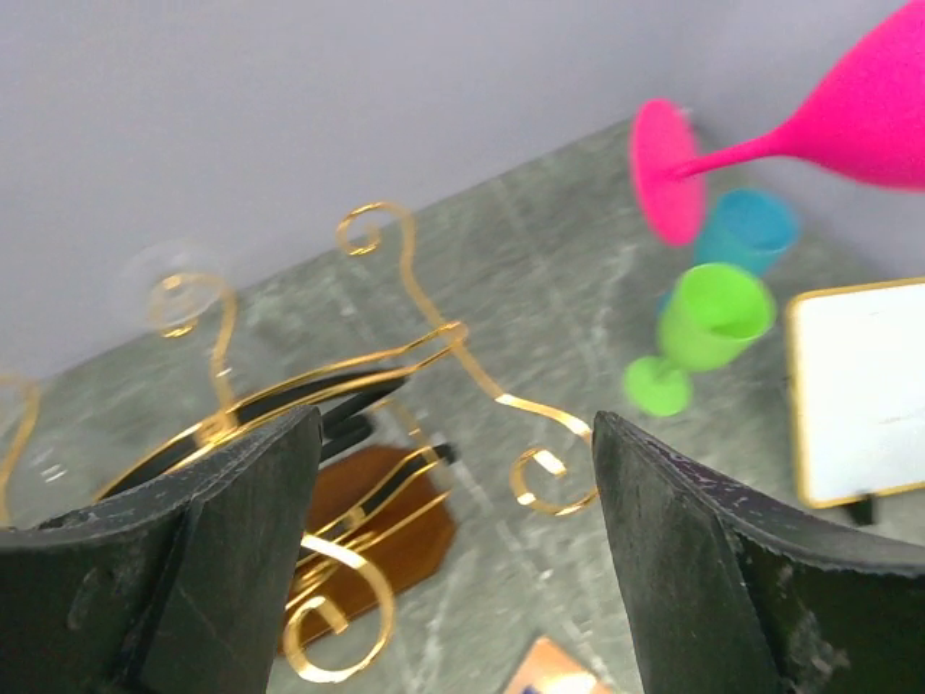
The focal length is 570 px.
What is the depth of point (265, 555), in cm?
10.9
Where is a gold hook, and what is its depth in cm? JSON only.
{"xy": [547, 459], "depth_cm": 58.3}
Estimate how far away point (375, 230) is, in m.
0.72
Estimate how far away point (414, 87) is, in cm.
59.5
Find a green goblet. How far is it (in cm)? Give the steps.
Position in the image: (720, 307)
Opposite edges: (665, 309), (722, 366)
Size in pixels = √((722 - 665)² + (366 - 309)²) = 81 px
Physical size ≈ 7.3 cm
Depth = focal length × physical size / size in pixels = 570 × 7.3 / 81 = 51.4 cm
